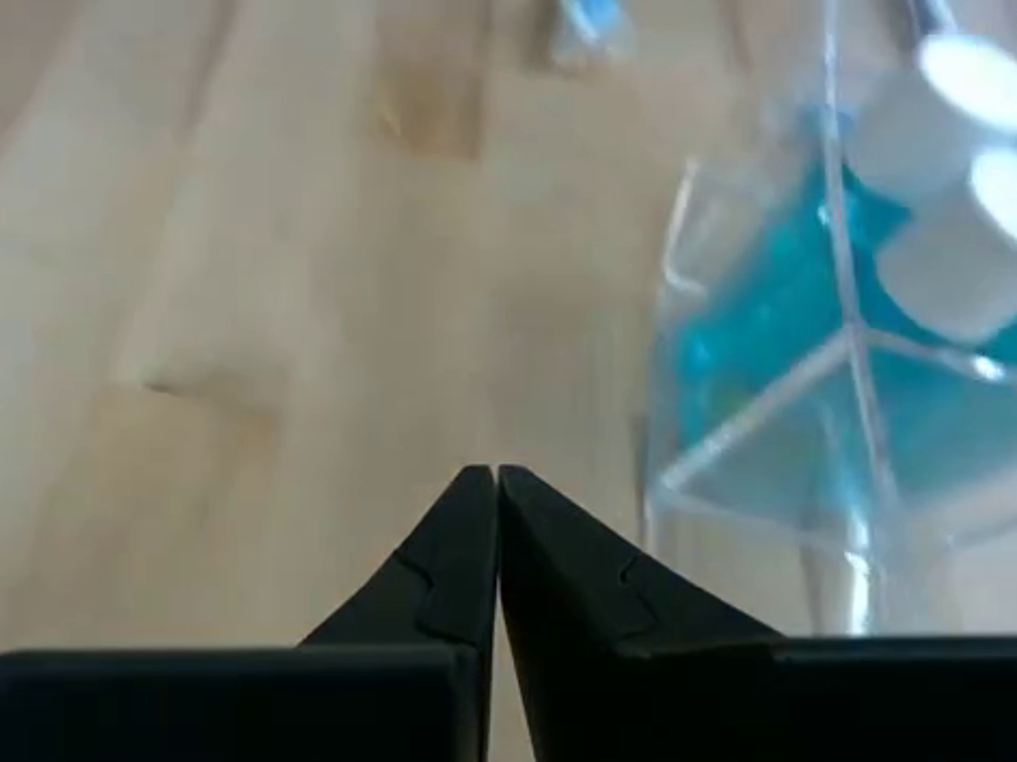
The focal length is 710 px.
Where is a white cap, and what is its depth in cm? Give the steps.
Location: (959, 104)
Endpoints: (874, 189), (1009, 55)
Span in pixels = √((1009 - 874)² + (189 - 55)²) = 190 px
Actual span ≈ 3.1 cm
Depth = focal length · actual span / span in pixels = 710 · 3.1 / 190 = 11.6 cm
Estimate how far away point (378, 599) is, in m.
0.066
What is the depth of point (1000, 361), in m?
0.111
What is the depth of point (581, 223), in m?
0.216
